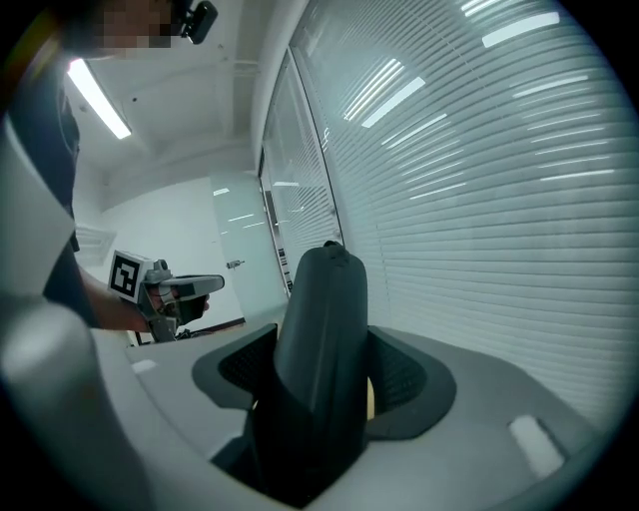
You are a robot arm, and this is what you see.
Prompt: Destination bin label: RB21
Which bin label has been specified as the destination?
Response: The specified destination bin label is RB21.

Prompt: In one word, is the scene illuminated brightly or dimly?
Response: Brightly

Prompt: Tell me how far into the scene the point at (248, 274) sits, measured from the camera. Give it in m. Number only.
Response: 1.87

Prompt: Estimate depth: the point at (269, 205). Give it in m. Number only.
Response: 1.96

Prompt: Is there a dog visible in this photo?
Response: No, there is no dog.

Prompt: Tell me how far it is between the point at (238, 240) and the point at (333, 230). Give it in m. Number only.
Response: 1.64

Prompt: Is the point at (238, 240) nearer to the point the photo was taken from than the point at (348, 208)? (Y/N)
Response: N

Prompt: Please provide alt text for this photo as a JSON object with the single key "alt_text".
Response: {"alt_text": "Fisheye view of a bright room with white blinds behind glass, a dark gripper in the foreground, and a person at the left holding a device with a black-and-white square marker."}

